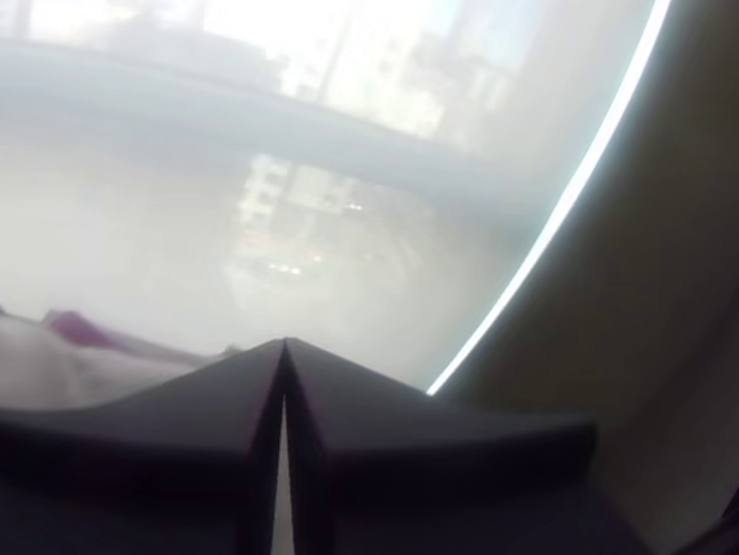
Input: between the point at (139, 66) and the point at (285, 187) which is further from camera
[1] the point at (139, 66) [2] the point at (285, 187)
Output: [2]
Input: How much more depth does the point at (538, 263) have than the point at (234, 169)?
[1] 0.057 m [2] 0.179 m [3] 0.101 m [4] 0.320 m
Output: [2]
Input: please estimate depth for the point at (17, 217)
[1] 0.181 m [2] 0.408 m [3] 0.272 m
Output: [2]
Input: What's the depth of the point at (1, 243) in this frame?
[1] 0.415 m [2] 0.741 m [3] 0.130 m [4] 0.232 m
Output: [1]
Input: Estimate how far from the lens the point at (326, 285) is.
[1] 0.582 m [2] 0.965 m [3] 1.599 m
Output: [1]
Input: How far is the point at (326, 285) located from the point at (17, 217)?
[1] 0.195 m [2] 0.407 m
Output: [2]
